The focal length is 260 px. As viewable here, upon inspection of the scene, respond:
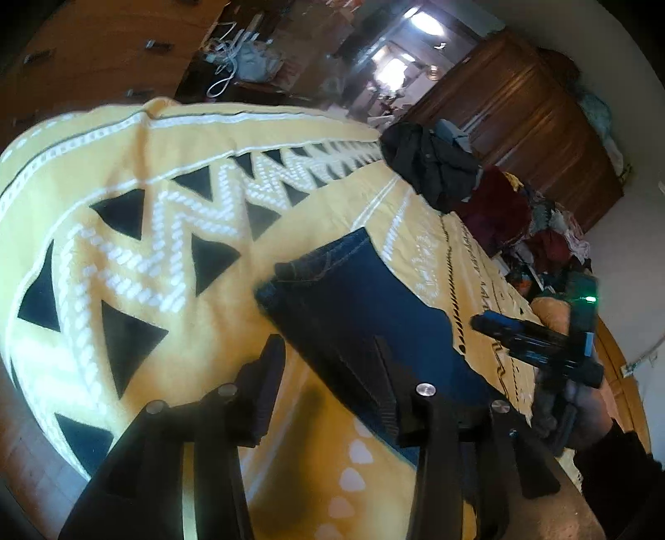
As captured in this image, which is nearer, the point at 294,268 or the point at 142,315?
the point at 142,315

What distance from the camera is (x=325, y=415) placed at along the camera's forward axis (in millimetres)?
131

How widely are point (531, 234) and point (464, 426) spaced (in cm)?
202.1

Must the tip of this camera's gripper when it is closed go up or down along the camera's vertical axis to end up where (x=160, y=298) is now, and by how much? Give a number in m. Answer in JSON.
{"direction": "up", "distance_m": 0.023}

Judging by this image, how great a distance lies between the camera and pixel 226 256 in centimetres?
15.4

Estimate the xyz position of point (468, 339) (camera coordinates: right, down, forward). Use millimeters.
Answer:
(237, 111, 388)

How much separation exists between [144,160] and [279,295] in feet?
0.491

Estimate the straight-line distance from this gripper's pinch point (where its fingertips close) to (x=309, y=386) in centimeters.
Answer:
3.2

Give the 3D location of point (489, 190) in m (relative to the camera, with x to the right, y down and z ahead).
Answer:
(1.070, -0.577, 1.422)

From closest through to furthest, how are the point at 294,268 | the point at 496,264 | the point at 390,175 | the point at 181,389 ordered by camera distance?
the point at 181,389
the point at 294,268
the point at 390,175
the point at 496,264

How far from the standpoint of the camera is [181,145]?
0.178 metres

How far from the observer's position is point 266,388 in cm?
8.0

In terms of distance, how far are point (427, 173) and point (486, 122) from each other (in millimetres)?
1606

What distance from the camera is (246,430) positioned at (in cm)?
6.1

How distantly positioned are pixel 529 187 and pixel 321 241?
2.018 metres

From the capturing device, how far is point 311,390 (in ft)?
0.447

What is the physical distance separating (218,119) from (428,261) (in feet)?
1.359

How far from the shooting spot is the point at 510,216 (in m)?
1.416

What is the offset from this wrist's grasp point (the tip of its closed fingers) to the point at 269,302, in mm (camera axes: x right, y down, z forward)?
(-38, -18, 25)

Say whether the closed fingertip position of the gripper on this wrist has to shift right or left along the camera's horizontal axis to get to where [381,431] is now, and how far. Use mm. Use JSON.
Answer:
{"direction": "right", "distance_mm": 33}

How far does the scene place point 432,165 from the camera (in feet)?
2.598

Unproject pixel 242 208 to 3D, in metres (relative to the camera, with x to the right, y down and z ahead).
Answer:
(-0.070, -0.054, 0.191)

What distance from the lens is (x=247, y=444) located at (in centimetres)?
6.1

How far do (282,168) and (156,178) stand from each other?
0.536ft

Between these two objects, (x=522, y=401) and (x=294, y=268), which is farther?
(x=522, y=401)

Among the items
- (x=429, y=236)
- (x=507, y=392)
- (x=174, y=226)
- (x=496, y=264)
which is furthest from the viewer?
(x=496, y=264)

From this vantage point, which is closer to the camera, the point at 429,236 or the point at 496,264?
the point at 429,236
